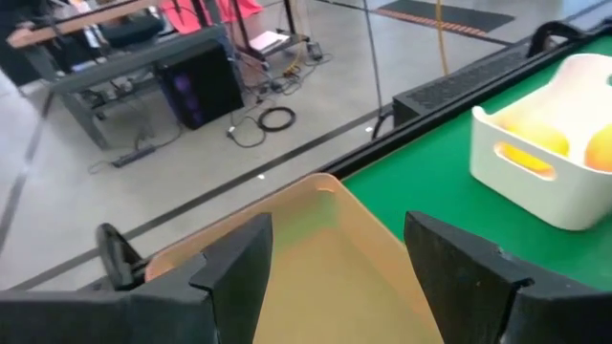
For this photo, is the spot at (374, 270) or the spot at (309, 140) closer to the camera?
The spot at (374, 270).
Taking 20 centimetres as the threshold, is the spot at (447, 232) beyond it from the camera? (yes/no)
No.
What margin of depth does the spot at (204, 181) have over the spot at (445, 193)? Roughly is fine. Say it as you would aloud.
One hundred forty-nine centimetres.
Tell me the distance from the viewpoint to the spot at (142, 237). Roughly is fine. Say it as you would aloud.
One hundred fifty-nine centimetres.
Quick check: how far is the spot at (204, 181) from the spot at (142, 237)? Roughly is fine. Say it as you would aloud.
Forty-five centimetres.
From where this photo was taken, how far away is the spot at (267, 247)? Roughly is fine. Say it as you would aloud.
Ten centimetres.
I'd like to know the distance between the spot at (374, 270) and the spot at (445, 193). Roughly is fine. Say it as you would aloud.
Thirteen centimetres.
